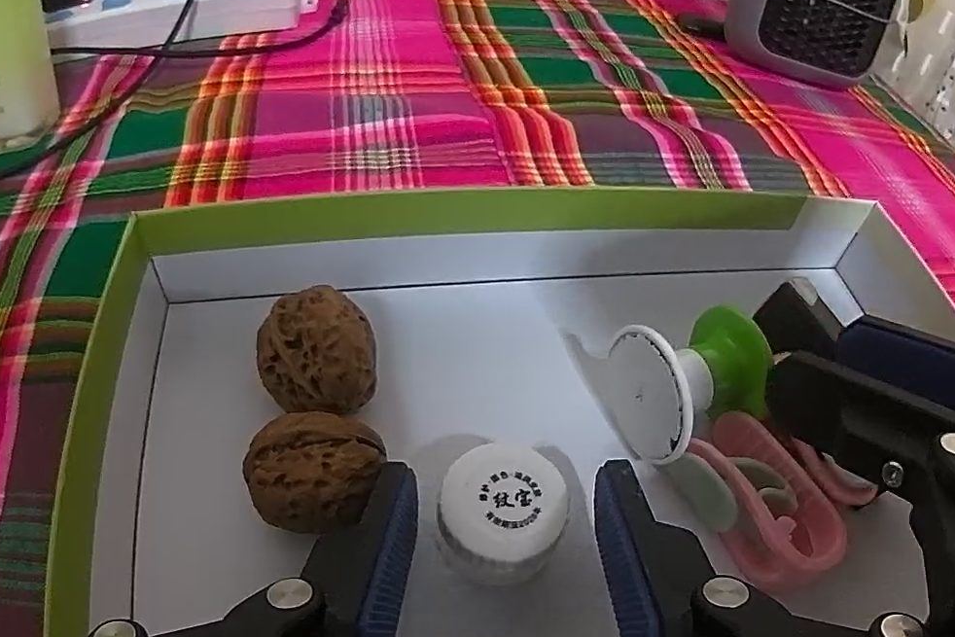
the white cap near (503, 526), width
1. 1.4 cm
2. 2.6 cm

2.

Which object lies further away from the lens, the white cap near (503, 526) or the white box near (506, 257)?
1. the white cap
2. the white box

2.

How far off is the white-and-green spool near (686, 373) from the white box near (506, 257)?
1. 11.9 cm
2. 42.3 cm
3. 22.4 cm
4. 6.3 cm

4.

